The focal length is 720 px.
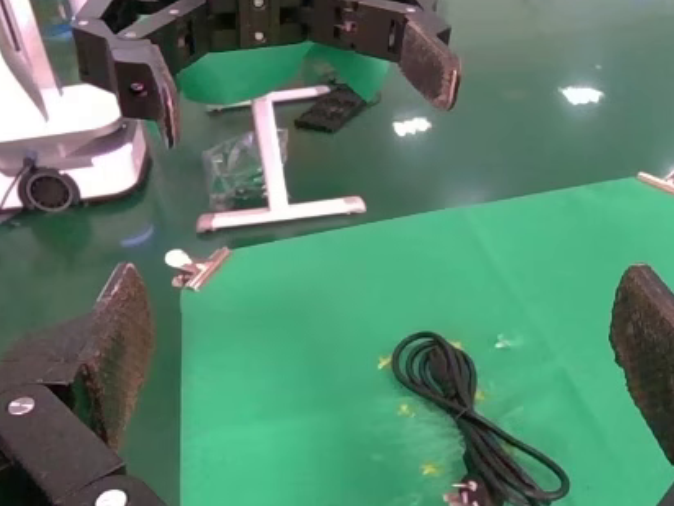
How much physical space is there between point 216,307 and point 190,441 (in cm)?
17.3

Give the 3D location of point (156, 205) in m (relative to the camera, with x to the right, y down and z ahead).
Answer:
(-0.633, -0.166, 2.490)

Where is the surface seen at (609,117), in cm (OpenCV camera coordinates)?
(92.0, -45.9, 240.8)

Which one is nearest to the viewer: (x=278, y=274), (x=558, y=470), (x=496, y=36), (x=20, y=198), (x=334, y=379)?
(x=558, y=470)

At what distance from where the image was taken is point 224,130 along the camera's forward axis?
2.91 metres

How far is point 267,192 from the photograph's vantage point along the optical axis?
86.67 inches

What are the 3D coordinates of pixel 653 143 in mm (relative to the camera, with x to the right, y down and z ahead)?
(1004, -348, 2260)

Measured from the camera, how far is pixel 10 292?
6.954 ft

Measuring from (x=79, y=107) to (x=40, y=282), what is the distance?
634 mm

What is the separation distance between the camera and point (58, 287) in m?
2.13

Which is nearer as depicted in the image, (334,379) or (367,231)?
(334,379)

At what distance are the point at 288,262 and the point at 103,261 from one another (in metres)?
1.59

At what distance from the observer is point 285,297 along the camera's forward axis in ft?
2.43

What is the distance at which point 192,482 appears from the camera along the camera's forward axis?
55.7 cm

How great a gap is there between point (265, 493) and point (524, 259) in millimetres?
382

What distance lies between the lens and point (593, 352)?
0.64 metres

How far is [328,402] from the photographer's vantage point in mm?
617

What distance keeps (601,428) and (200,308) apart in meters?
0.39

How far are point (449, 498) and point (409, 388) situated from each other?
0.391 feet

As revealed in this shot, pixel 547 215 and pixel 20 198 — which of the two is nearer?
pixel 547 215

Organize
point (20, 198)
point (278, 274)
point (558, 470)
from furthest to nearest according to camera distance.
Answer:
1. point (20, 198)
2. point (278, 274)
3. point (558, 470)

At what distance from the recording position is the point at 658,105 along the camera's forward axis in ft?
7.99

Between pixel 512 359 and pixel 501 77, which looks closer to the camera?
pixel 512 359
